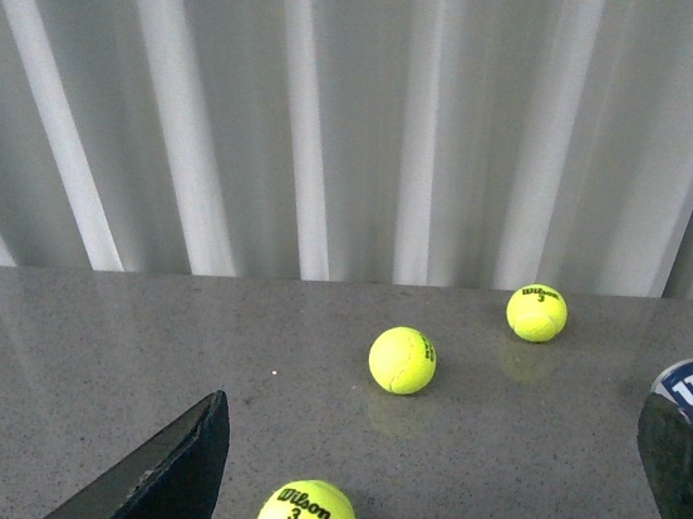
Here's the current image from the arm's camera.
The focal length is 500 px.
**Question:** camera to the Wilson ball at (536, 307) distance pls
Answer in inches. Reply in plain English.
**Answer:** The camera is separated from the Wilson ball at (536, 307) by 22.6 in.

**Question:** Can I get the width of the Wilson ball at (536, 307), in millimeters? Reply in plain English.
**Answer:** The true width of the Wilson ball at (536, 307) is 67 mm.

